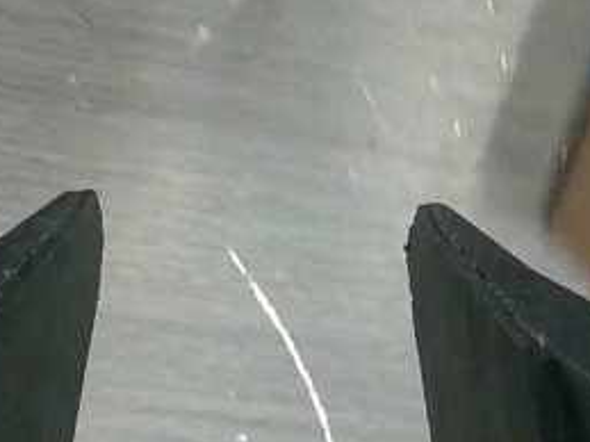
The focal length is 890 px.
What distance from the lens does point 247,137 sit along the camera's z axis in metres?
0.24

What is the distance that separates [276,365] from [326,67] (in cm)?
9.0

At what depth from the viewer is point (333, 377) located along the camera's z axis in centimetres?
27.6

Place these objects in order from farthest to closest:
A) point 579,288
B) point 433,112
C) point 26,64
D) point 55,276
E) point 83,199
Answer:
point 579,288
point 433,112
point 26,64
point 83,199
point 55,276

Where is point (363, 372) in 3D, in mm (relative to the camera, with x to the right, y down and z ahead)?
(20, 45, 277)

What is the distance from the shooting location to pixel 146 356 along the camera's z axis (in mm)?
263

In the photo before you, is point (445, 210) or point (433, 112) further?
point (433, 112)

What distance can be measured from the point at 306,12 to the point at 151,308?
0.09m

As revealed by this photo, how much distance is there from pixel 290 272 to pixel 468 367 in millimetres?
155

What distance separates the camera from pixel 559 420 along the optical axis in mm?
77

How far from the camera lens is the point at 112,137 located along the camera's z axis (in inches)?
9.37

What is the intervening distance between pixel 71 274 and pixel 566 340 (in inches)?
2.71

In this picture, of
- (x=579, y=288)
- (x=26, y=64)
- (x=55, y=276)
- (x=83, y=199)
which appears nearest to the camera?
(x=55, y=276)

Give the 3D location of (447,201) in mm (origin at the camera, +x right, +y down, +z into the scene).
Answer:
(44, -6, 263)

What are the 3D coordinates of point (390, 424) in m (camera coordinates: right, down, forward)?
(0.029, 0.062, 0.286)

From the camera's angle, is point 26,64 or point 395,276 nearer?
point 26,64

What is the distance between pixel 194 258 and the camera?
25.5 centimetres

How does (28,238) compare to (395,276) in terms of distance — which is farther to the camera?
(395,276)

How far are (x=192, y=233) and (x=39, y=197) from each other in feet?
0.14

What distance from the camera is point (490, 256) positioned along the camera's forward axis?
0.378ft

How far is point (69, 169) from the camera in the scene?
239 mm

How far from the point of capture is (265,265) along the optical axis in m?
0.26

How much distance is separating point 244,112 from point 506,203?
8.3 cm
